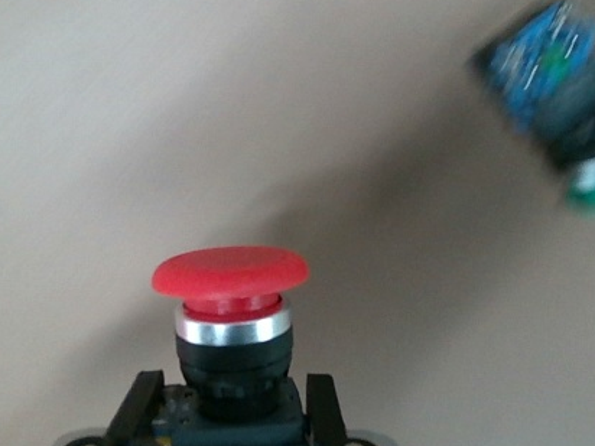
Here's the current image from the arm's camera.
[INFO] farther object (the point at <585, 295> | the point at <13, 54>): the point at <585, 295>
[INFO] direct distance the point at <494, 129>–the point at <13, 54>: 18.8 cm
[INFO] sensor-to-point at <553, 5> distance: 19.7 cm
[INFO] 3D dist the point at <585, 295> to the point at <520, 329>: 3.2 cm
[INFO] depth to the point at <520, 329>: 25.0 cm
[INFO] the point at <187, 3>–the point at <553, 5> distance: 13.2 cm
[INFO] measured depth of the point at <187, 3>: 20.1 cm
